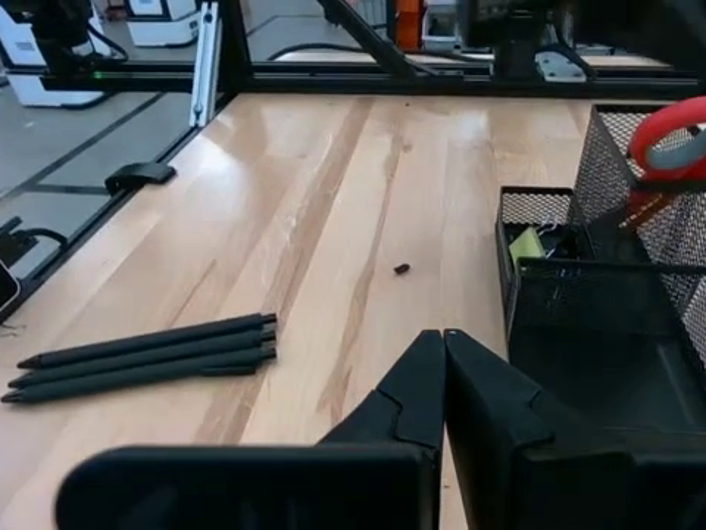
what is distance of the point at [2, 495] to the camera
228 mm

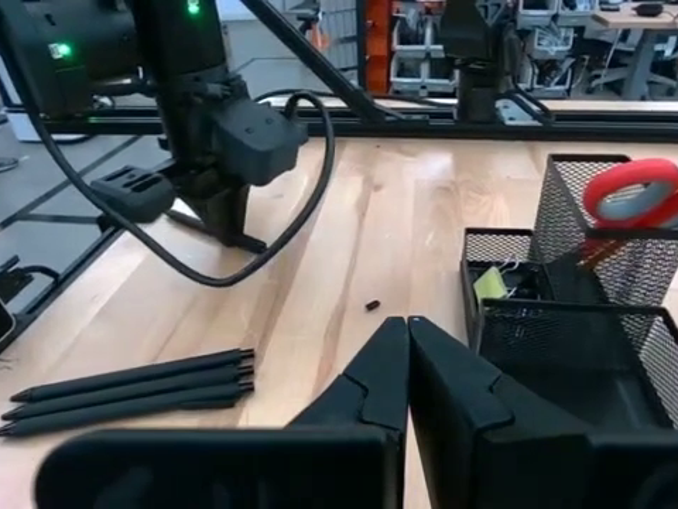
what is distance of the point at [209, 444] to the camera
34 mm

